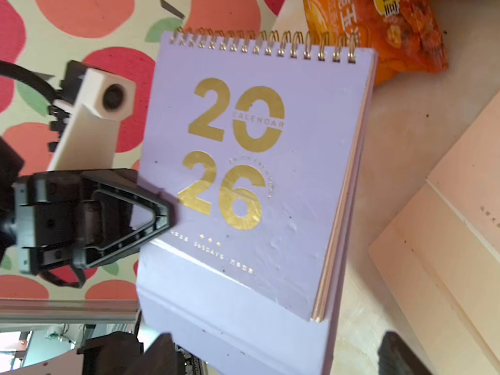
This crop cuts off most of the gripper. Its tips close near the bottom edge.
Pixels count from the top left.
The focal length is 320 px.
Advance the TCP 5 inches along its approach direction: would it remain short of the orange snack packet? yes
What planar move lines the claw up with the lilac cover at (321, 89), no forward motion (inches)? right 0.8 inches and up 2.0 inches
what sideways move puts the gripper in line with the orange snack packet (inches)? right 3.1 inches
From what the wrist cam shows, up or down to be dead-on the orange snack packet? up
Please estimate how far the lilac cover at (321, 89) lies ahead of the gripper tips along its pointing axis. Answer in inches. 3.6 inches
